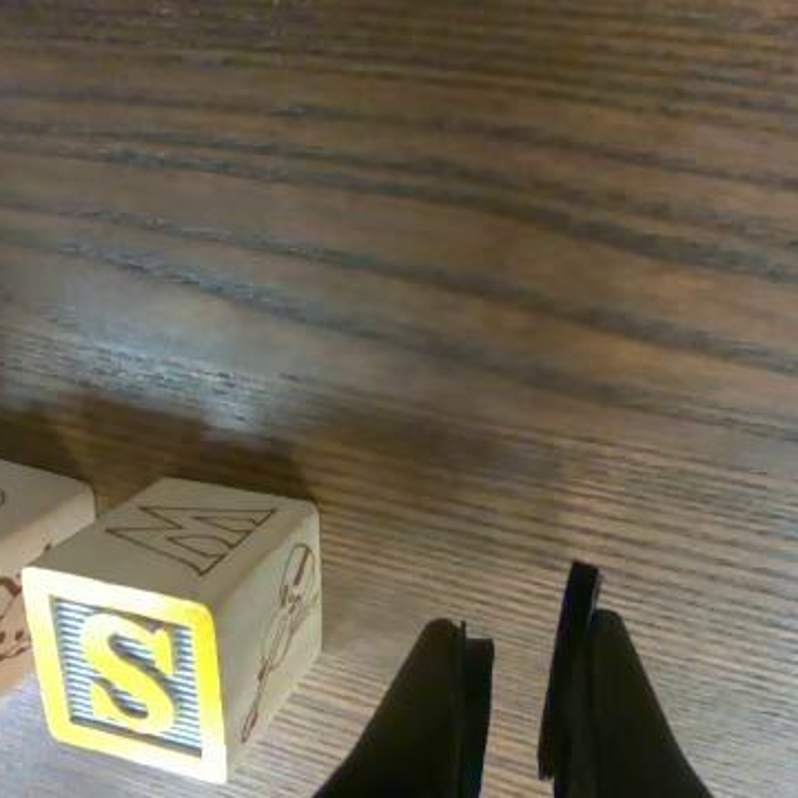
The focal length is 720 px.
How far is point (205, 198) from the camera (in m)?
0.110
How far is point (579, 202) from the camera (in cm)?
9.7
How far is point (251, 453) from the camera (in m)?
0.121
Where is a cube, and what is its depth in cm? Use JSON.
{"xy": [176, 595], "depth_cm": 9.2}
